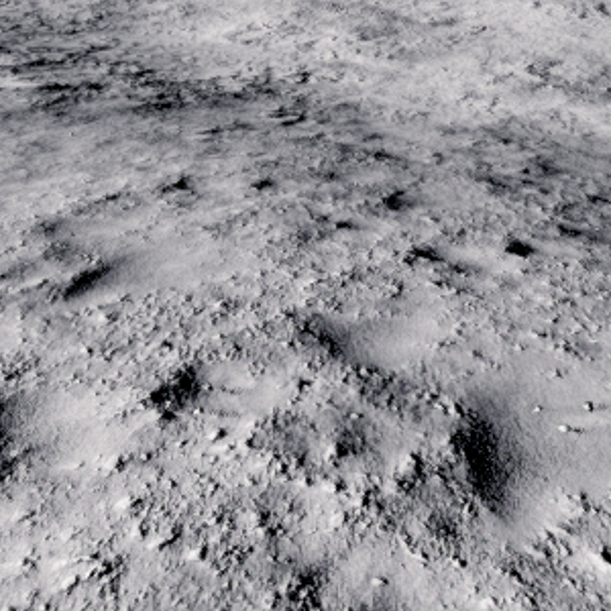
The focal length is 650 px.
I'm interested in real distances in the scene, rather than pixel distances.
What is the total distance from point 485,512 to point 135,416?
2.12 m

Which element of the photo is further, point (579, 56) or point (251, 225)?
point (579, 56)

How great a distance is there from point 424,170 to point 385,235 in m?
3.94

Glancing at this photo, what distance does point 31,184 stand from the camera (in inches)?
379

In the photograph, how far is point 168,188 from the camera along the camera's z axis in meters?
9.37

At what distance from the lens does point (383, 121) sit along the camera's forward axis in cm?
1665

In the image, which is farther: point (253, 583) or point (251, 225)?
point (251, 225)

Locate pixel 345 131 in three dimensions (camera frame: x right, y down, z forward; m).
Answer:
(0.98, -3.63, 14.76)

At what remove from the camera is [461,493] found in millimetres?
3040

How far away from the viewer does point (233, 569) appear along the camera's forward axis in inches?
107

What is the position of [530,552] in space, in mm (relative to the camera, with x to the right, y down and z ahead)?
(985, 1086, 2621)

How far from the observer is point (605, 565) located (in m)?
2.51

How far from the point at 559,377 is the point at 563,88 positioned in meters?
22.6

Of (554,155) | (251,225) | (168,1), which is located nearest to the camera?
(251,225)

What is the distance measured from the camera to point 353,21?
1672 inches

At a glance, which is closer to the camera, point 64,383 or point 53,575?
point 53,575

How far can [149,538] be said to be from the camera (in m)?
2.95

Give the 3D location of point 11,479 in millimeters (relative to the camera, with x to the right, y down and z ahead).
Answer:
(-1418, 884, 3406)

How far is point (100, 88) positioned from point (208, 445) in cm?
1781

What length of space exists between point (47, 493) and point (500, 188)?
8.02 metres

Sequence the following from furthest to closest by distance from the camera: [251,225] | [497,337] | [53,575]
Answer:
[251,225], [497,337], [53,575]

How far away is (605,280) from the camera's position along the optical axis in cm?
582

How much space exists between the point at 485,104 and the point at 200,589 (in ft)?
66.5
